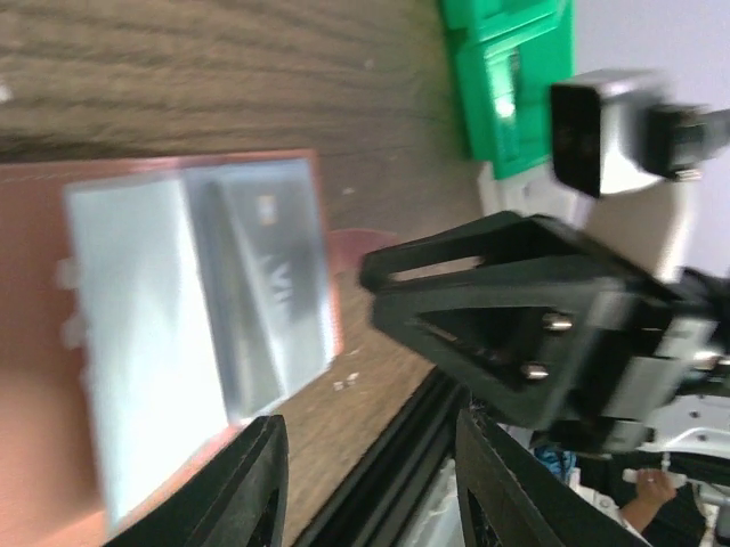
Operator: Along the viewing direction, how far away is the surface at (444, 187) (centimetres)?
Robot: 37 centimetres
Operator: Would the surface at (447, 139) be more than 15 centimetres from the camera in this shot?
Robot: yes
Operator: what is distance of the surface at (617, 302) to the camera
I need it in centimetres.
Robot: 15 centimetres
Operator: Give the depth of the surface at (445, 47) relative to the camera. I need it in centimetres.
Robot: 36 centimetres
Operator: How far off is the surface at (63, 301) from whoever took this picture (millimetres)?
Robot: 119 millimetres
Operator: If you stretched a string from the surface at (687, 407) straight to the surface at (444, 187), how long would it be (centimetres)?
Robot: 28 centimetres
